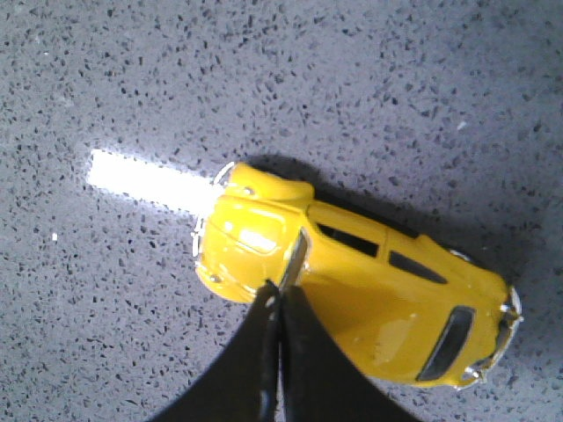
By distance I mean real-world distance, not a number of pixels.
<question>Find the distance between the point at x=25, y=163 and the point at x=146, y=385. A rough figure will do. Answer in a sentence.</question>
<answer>The direct distance between the point at x=25, y=163 and the point at x=146, y=385 works out to 11 centimeters.</answer>
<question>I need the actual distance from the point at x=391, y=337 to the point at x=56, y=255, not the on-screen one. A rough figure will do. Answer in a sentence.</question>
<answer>The straight-line distance between the point at x=391, y=337 and the point at x=56, y=255 is 15 centimeters.</answer>
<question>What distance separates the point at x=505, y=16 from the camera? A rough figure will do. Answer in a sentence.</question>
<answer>The estimated depth of the point at x=505, y=16 from the camera is 14 centimeters.</answer>
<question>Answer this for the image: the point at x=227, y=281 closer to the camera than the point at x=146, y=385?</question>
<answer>Yes.</answer>
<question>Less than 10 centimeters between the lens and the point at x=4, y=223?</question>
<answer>No.</answer>
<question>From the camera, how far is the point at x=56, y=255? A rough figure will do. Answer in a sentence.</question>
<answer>The z-distance from the camera to the point at x=56, y=255 is 19 centimeters.</answer>
